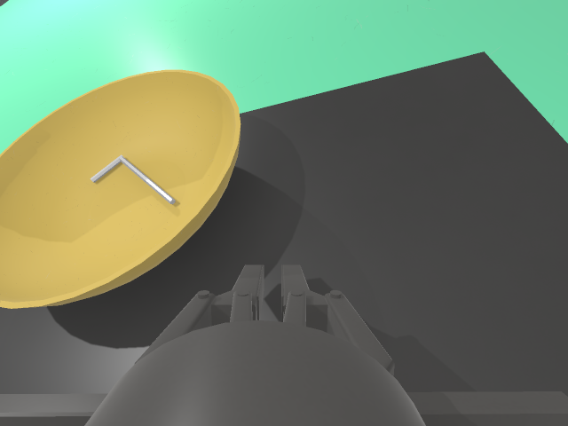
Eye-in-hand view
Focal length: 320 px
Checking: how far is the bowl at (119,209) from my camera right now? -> 23.4 cm
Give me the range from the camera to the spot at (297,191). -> 21.1 cm
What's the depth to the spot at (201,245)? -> 20.3 cm
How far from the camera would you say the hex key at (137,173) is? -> 24.5 cm
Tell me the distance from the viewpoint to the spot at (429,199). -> 18.5 cm
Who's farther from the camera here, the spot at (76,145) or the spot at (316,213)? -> the spot at (76,145)
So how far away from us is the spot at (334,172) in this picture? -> 21.3 cm
